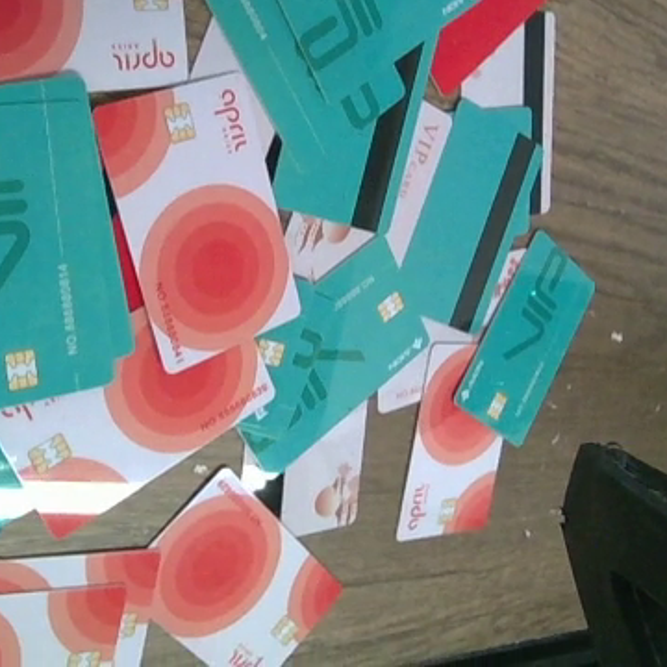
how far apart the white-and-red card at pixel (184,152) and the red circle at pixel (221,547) Just about 14.2 centimeters.
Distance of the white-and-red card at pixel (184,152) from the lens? Somewhere near 22.9 centimeters.
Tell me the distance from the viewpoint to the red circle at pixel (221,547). The depth is 25.9 centimeters.
